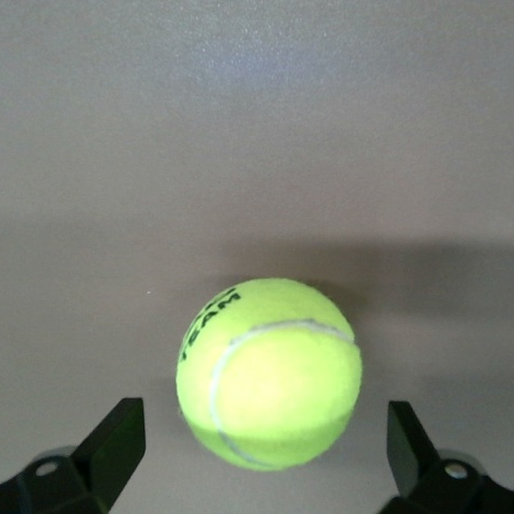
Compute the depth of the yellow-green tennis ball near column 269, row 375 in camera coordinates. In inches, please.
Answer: 4.7
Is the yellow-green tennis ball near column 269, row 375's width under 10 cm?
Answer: Yes
